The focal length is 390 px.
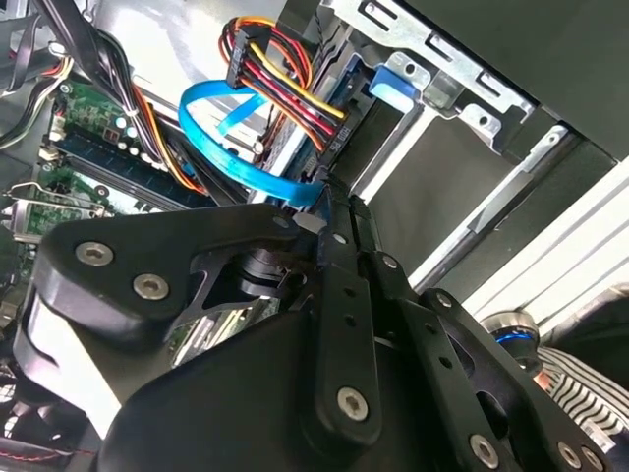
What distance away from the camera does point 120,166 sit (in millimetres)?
288

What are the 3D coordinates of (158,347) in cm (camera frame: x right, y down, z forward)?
(-2.8, 2.1, 7.1)

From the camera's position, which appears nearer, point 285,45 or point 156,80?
point 285,45

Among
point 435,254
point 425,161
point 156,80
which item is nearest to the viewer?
point 435,254

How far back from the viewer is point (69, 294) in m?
0.065

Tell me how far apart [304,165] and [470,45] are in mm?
79

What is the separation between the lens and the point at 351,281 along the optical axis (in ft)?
0.309

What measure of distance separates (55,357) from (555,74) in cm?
15.5

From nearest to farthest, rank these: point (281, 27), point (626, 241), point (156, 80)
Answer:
point (281, 27)
point (156, 80)
point (626, 241)

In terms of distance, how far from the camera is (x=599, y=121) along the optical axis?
132 millimetres

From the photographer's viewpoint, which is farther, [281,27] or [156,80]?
[156,80]

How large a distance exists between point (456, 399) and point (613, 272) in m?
0.433

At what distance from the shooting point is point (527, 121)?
5.48 inches

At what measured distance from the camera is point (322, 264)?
0.101 meters

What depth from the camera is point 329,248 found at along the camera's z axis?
0.110 metres

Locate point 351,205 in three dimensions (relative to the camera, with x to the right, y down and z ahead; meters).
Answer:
(0.015, -0.011, 0.151)

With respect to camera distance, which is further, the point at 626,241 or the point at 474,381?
the point at 626,241

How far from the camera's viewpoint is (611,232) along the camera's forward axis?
1.216 ft

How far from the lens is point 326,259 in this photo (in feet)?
0.339

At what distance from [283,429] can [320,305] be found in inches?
1.05

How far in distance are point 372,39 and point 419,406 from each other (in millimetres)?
107

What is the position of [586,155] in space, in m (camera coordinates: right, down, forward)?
(0.099, -0.028, 0.140)

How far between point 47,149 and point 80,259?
0.279 m
